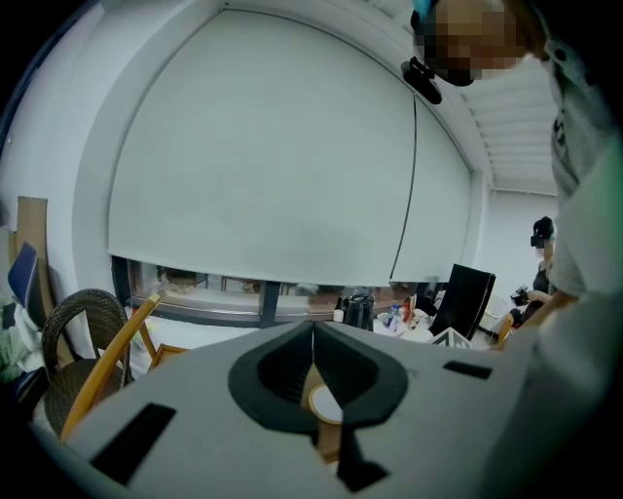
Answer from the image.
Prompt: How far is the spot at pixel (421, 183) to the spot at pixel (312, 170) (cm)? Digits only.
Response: 95.9

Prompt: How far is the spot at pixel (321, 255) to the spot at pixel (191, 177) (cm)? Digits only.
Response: 70.8

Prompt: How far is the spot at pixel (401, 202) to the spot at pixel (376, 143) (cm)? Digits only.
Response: 43.2

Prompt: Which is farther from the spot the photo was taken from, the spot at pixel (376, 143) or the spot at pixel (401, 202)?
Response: spot at pixel (401, 202)

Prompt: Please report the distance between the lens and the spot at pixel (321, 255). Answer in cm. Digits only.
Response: 76.6

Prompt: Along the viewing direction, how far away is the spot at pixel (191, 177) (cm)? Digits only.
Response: 47.7

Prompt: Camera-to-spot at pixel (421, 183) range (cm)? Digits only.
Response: 98.4

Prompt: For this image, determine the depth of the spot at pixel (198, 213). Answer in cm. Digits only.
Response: 52.0

